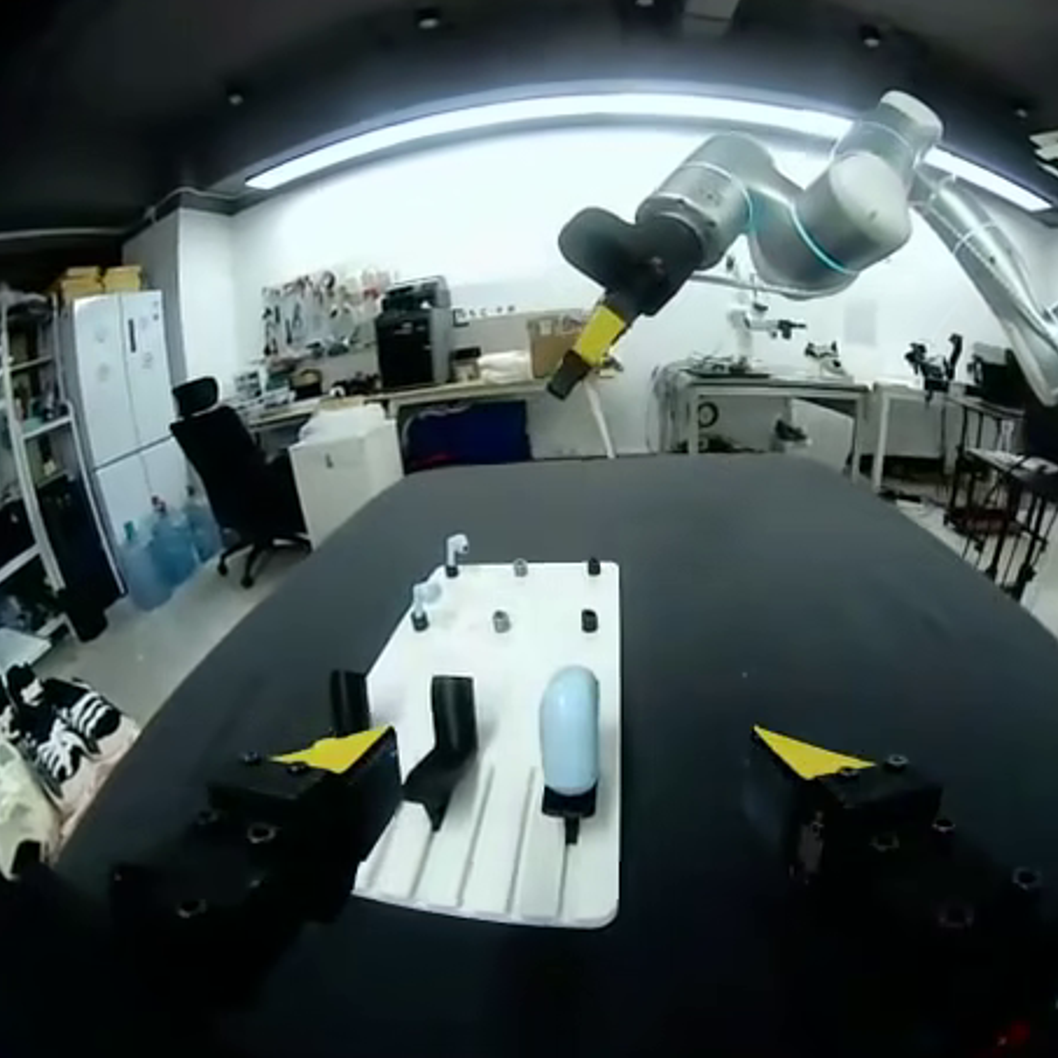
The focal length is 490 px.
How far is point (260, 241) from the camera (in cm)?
260.3
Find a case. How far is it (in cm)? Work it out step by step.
Pixel: (568, 732)
Opposite edges: (540, 740), (599, 740)
Size in pixels = 599 - 540 = 59 px
Physical size ≈ 2.2 cm
Distance from the camera = focal length × physical size / size in pixels = 490 × 2.2 / 59 = 18.3 cm
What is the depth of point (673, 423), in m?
2.661
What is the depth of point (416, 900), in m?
0.153
